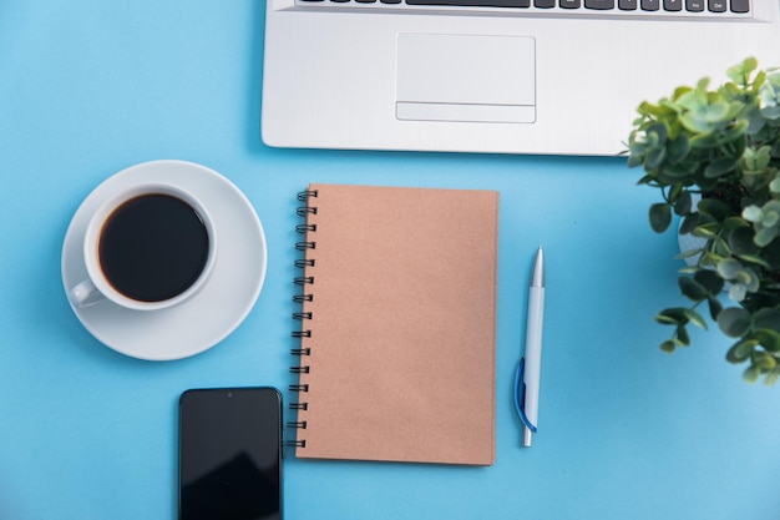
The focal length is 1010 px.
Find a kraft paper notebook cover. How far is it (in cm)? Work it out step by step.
Location: (398, 324)
Endpoints: (395, 459), (398, 190)
Size in the image = sqrt((398 - 395)^2 + (459 - 190)^2) = 269 px
True size ≈ 19.8 cm
Depth = focal length * true size / size in the image = 1010 * 19.8 / 269 = 74.3 cm
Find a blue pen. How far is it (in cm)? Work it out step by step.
Location: (532, 356)
Endpoints: (525, 445), (540, 246)
Size in the image = sqrt((540 - 525)^2 + (445 - 246)^2) = 200 px
True size ≈ 14.6 cm
Depth = focal length * true size / size in the image = 1010 * 14.6 / 200 = 73.7 cm
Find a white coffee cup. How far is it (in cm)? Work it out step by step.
Location: (147, 248)
Endpoints: (67, 296), (207, 212)
Size in the image = sqrt((207 - 67)^2 + (296 - 212)^2) = 163 px
True size ≈ 11.4 cm
Depth = focal length * true size / size in the image = 1010 * 11.4 / 163 = 70.6 cm
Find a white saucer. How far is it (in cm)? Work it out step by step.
Location: (199, 308)
Endpoints: (115, 348), (239, 191)
Size in the image = sqrt((239 - 115)^2 + (348 - 191)^2) = 200 px
True size ≈ 14.6 cm
Depth = focal length * true size / size in the image = 1010 * 14.6 / 200 = 73.7 cm
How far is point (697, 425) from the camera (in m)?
0.75
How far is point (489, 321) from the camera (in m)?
0.74
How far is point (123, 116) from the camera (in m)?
0.77
